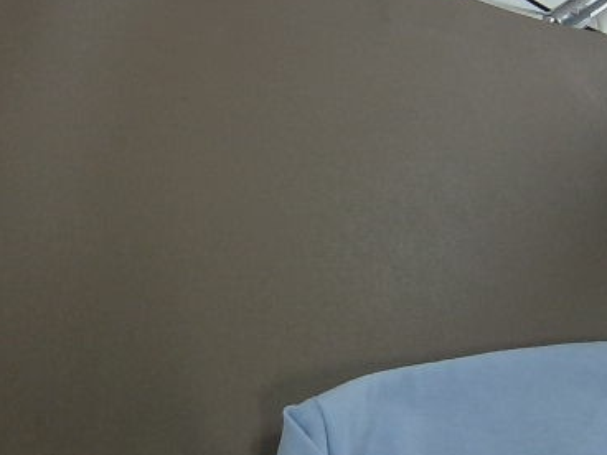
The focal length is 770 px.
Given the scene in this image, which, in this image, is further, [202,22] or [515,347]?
[202,22]

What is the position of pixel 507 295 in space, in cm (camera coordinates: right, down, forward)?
(7.8, 2.6, 30.0)

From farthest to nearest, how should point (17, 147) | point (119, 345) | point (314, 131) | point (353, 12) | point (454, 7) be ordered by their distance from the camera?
point (454, 7)
point (353, 12)
point (314, 131)
point (17, 147)
point (119, 345)

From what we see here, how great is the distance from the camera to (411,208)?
12.10 inches

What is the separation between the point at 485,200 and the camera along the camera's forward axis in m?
0.321

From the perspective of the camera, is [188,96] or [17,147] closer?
[17,147]

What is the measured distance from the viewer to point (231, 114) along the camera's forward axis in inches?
11.95

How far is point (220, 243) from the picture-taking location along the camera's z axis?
0.896 ft

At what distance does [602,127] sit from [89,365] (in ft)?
0.849

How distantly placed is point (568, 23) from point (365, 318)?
0.361 meters

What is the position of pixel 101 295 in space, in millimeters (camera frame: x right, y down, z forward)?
(-66, 22, 250)

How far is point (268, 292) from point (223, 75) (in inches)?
3.85

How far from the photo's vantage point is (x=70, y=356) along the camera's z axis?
23.6 centimetres

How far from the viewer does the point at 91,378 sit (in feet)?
0.773

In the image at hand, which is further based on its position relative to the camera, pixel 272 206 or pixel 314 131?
pixel 314 131

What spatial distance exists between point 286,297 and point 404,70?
0.132 metres

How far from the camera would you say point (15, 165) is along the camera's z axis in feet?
0.862

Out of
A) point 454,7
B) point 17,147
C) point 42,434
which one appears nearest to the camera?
point 42,434

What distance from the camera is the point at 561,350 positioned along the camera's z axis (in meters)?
0.295

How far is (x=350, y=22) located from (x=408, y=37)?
2.9 cm

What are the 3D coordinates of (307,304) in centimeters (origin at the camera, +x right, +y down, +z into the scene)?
(0.1, 2.7, 27.2)

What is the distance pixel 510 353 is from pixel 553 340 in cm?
2.0

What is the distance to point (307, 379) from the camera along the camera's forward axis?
0.258 m
